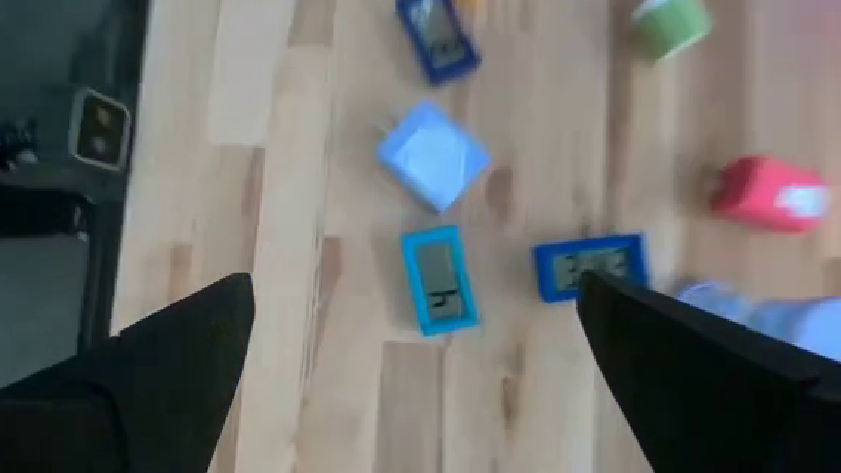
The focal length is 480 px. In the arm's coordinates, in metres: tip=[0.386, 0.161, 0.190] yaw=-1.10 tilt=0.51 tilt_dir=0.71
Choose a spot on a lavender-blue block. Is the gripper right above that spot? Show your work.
Lavender-blue block: at (435, 155)
Going straight down, the gripper lands at: (437, 277)
Gap right in the image ~ 0.000 m
Gap up in the image ~ 0.072 m
Image right, in the arm's axes = (cos(yaw), sin(yaw)) = (cos(-1.10), sin(-1.10)) = (0.454, -0.891)
Image up, in the arm's axes = (-sin(yaw), cos(yaw)) = (0.891, 0.454)
Move = gap right * image right + gap up * image up = 0.000 * (0.454, -0.891) + 0.072 * (0.891, 0.454) = (0.064, 0.033) m
New position = tip + move = (0.386, 0.161) + (0.064, 0.033) = (0.450, 0.194) m
Length of the move = sqrt(0.064**2 + 0.033**2) = 0.072 m
Lined up (within 0.02 m)? 0.072 >= 0.02, so no
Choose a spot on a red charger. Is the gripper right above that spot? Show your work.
Red charger: at (773, 194)
Going straight down, the gripper lands at: (437, 277)
Gap right in the image ~ 0.185 m
Gap up in the image ~ 0.046 m
Image right, in the arm's axes = (cos(yaw), sin(yaw)) = (cos(-1.10), sin(-1.10)) = (0.454, -0.891)
Image up, in the arm's axes = (-sin(yaw), cos(yaw)) = (0.891, 0.454)
Move = gap right * image right + gap up * image up = 0.185 * (0.454, -0.891) + 0.046 * (0.891, 0.454) = (0.125, -0.144) m
New position = tip + move = (0.386, 0.161) + (0.125, -0.144) = (0.511, 0.017) m
Length of the move = sqrt(0.125**2 + (-0.144)**2) = 0.191 m
Lined up (within 0.02 m)? 0.191 >= 0.02, so no
